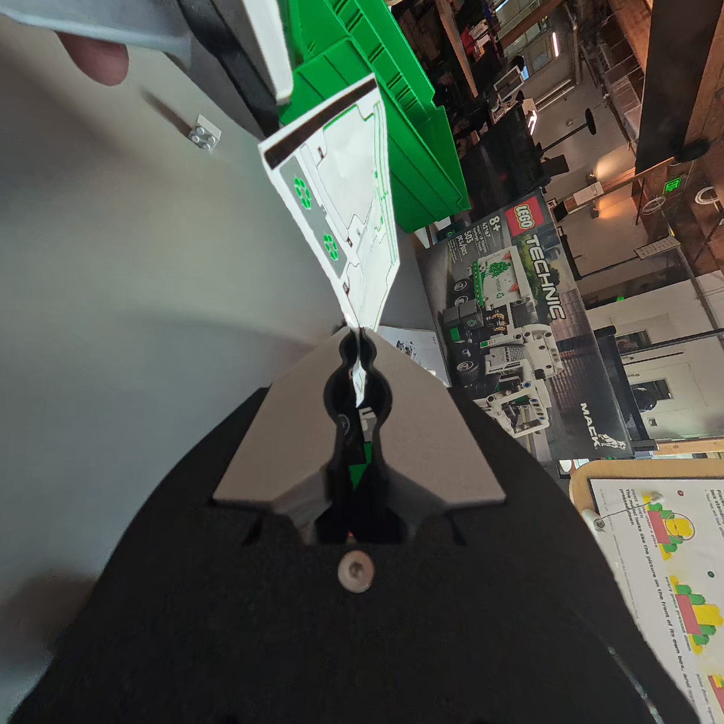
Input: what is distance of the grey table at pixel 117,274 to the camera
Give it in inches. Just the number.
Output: 6.5
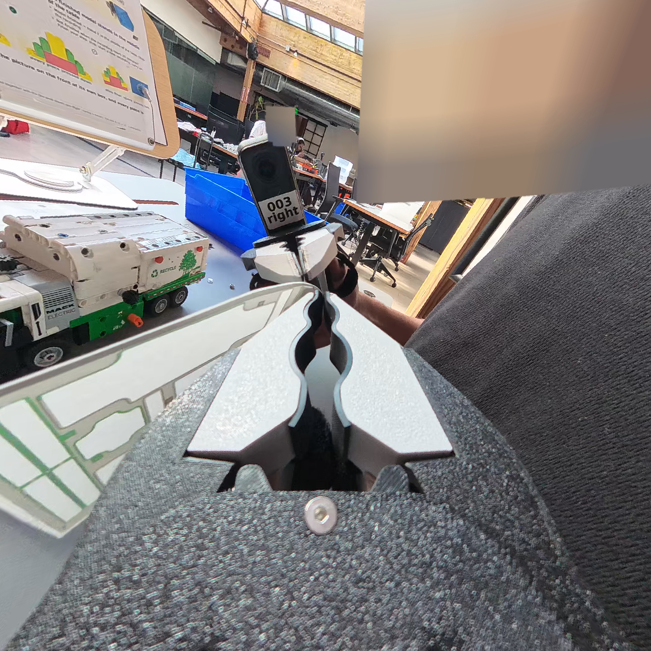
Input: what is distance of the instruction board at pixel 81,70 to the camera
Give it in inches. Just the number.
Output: 15.9
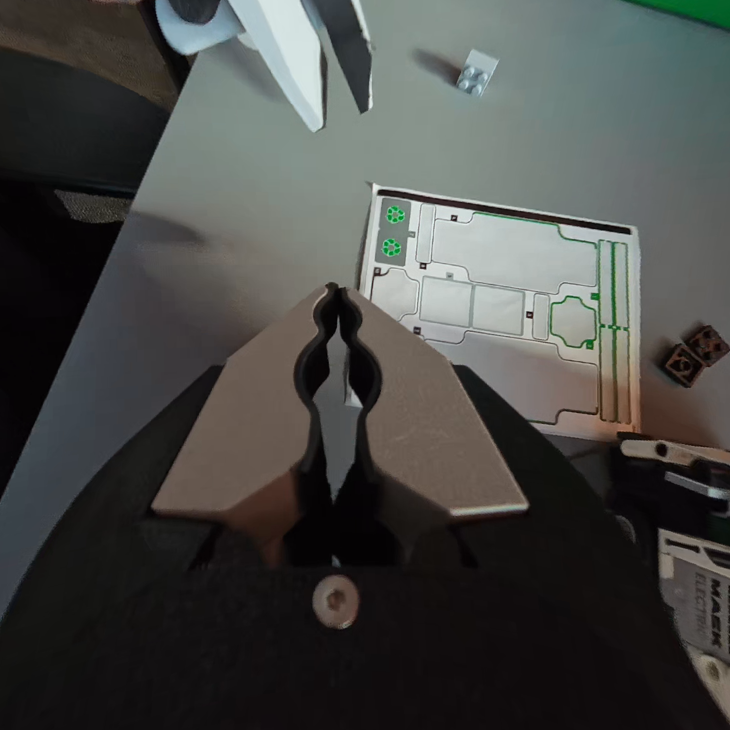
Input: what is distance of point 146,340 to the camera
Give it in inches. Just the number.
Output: 7.0
